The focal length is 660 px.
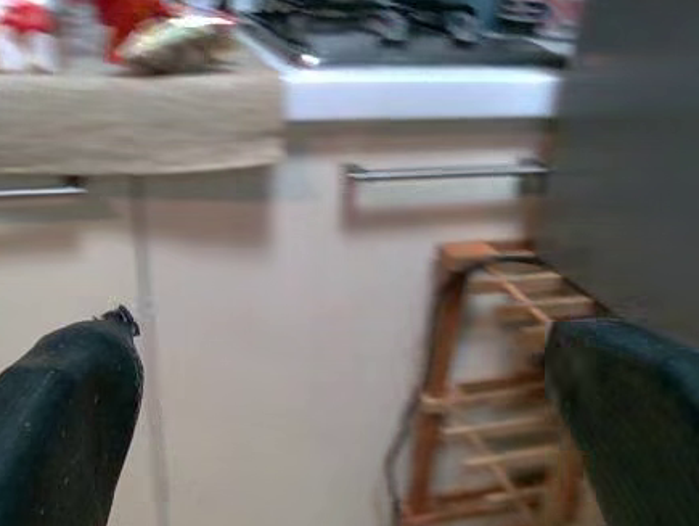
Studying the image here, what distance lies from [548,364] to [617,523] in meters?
0.03

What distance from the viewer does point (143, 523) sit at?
73.9 centimetres

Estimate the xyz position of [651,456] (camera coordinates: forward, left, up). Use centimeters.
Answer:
(7.8, -3.5, -2.2)

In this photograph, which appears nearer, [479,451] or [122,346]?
[122,346]

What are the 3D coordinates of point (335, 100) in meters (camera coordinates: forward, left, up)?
(0.571, 0.012, 0.139)

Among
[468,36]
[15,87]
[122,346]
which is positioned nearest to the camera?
[122,346]

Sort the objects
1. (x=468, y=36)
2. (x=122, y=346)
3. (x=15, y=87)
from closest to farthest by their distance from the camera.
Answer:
(x=122, y=346)
(x=15, y=87)
(x=468, y=36)

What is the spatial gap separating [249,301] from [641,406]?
58.2 cm

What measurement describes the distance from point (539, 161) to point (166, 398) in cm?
44.3

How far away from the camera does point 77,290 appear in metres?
0.59

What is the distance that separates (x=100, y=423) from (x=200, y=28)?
0.48 m

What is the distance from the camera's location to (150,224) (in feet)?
1.91

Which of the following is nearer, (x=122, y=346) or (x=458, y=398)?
(x=122, y=346)

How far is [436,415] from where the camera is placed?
76.2 cm

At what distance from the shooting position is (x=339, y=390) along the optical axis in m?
0.73

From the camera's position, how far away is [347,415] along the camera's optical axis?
29.51 inches

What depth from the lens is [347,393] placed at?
73.4 centimetres

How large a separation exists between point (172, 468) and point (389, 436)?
0.831 feet

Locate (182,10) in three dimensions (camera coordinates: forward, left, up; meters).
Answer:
(0.514, 0.132, 0.199)

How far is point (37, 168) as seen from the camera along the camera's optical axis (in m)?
0.51

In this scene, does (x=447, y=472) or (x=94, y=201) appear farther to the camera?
(x=447, y=472)

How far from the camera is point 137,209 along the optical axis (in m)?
0.57

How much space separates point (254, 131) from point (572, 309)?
318 millimetres
